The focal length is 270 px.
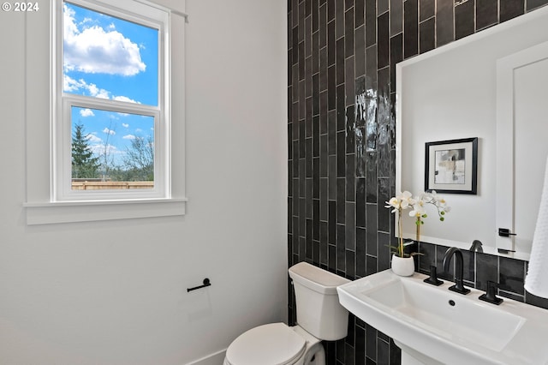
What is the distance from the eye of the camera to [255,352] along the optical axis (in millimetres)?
1433

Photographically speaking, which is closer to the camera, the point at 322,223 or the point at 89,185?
the point at 89,185

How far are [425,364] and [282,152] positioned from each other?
1536 mm

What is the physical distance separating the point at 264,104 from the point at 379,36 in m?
0.88

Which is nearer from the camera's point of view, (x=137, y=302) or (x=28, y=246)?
(x=28, y=246)

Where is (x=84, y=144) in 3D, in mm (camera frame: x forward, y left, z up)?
(1497, 1056, 212)

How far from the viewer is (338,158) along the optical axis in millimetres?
1688

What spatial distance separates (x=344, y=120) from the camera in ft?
5.40

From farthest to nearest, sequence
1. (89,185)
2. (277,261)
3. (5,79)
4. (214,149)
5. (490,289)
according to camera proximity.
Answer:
(277,261)
(214,149)
(89,185)
(5,79)
(490,289)

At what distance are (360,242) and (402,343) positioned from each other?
669 mm

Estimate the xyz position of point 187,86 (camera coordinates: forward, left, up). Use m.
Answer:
(1.68, 0.54, 0.60)

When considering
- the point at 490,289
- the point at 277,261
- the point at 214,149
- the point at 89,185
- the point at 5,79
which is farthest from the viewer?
the point at 277,261

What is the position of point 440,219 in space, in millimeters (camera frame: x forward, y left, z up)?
(1251, -775, -173)

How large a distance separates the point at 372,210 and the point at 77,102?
5.61 ft

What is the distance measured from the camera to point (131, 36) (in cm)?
163

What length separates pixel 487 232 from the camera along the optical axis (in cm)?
111

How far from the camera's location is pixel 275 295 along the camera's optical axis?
2066 millimetres

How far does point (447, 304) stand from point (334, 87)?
1.30m

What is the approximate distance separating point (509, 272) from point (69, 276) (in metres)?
1.95

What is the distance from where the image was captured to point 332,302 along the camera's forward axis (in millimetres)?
1522

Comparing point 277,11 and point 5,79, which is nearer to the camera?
point 5,79

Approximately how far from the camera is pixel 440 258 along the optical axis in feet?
4.08

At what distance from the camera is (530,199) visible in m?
1.00
